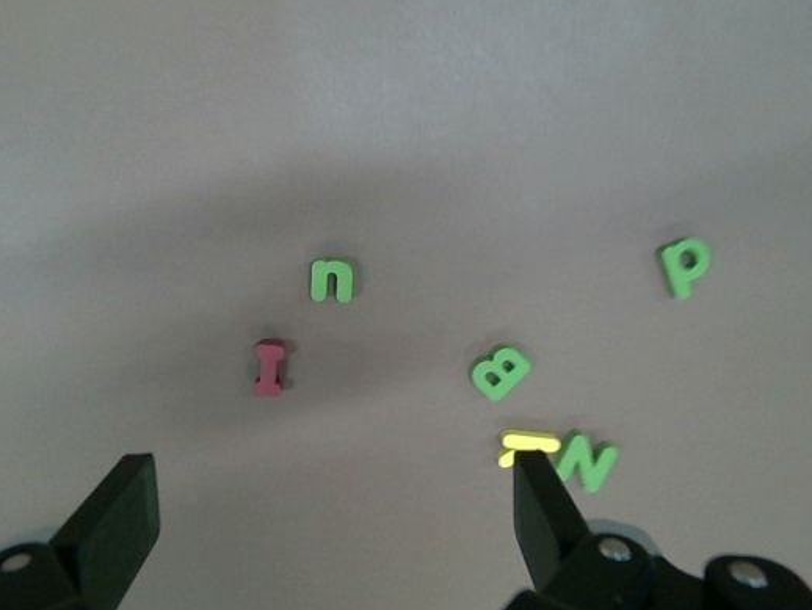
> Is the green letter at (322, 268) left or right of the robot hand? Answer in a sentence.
With the gripper as reference, the green letter at (322, 268) sits to the left.
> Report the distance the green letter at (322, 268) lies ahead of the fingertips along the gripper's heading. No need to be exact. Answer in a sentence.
Along the tool axis, the green letter at (322, 268) sits beyond the tool tip by 163mm.
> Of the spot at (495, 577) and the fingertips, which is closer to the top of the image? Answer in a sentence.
The fingertips are nearer the top of the image than the spot at (495, 577).
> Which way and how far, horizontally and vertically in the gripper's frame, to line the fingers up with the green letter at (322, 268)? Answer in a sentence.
The in-plane displacement from the gripper axis to the green letter at (322, 268) amounts to 17mm left and 25mm up.
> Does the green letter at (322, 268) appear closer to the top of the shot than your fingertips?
Yes.
